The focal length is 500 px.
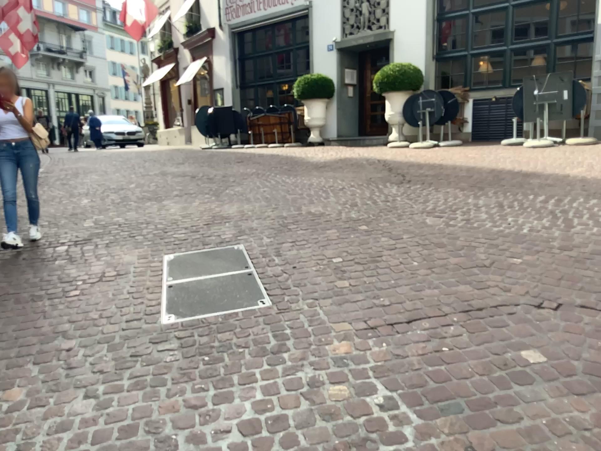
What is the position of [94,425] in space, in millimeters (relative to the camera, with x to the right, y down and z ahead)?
(-820, 811, 2025)

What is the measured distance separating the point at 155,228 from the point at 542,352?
366 cm

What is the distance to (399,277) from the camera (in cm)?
333

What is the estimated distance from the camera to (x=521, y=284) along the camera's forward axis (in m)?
3.09

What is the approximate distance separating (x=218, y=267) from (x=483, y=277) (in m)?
1.87

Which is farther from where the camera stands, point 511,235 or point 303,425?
point 511,235

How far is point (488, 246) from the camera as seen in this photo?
378cm

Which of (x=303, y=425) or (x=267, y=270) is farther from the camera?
(x=267, y=270)

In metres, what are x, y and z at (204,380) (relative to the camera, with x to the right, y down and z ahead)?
(-0.42, 0.71, 2.29)

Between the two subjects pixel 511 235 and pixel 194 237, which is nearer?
pixel 511 235

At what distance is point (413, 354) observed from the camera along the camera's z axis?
239cm

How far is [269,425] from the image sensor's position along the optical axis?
77.5 inches

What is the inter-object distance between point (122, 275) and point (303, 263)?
1.35m

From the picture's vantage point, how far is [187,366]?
7.93 feet

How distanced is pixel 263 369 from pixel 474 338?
3.51ft

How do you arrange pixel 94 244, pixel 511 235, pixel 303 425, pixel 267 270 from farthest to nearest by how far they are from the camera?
pixel 94 244 > pixel 511 235 > pixel 267 270 > pixel 303 425

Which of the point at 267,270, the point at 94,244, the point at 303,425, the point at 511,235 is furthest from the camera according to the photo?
the point at 94,244

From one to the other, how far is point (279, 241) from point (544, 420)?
270 centimetres

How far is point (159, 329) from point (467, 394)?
5.46 ft

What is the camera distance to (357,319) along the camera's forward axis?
278cm

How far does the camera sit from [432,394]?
209cm

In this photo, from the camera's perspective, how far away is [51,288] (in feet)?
11.5

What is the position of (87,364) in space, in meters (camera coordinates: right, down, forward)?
(-1.04, 0.69, 2.49)
